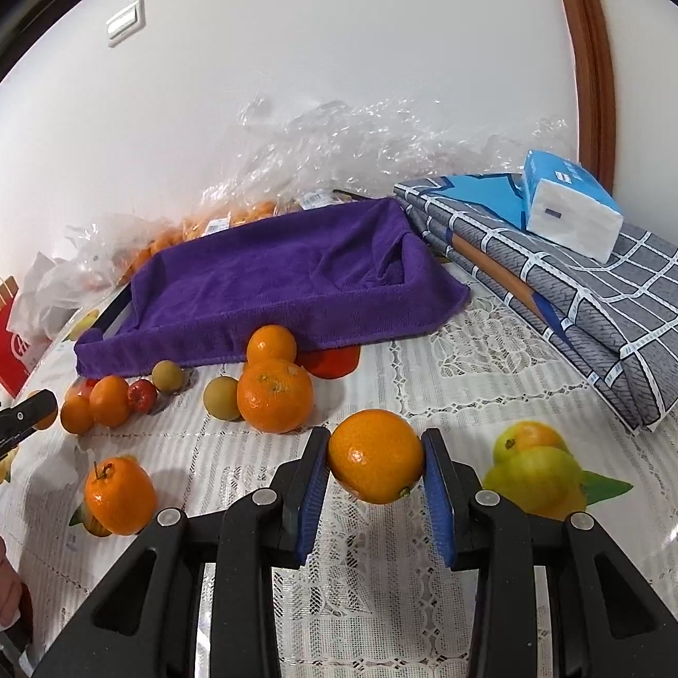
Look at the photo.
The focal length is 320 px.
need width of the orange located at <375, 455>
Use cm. about 3.3 cm
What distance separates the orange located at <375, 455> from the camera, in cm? about 9.8 cm
